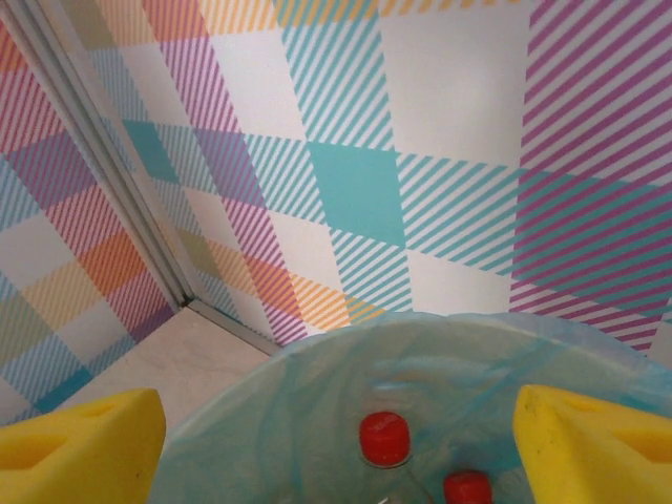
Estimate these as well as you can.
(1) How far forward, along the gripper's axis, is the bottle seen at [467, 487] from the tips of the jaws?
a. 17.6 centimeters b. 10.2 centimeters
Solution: b
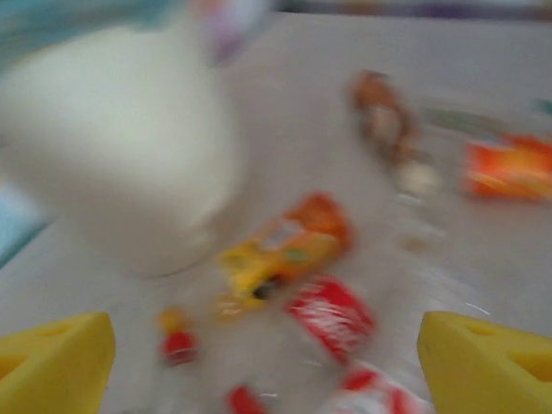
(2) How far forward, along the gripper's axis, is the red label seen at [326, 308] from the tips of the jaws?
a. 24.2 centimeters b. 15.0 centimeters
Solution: b
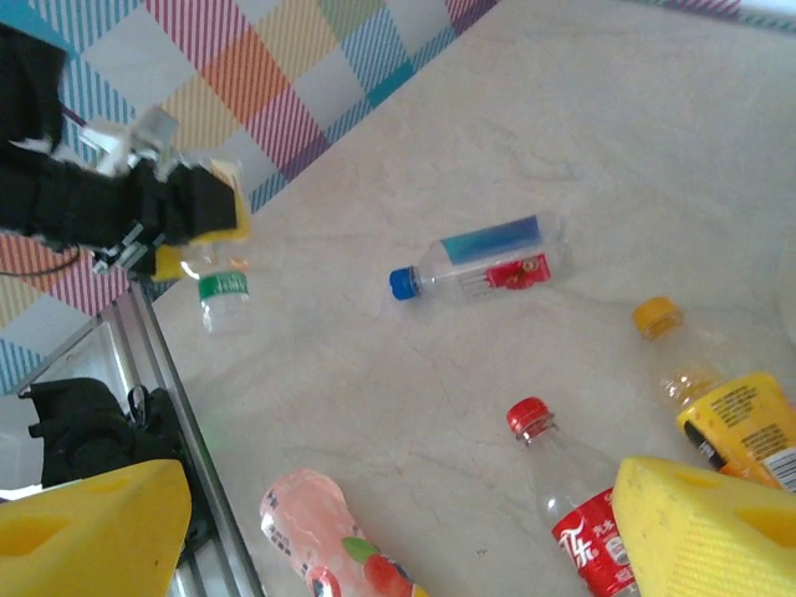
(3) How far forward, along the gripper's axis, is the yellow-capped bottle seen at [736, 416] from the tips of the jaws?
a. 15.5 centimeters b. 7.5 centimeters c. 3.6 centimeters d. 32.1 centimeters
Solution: a
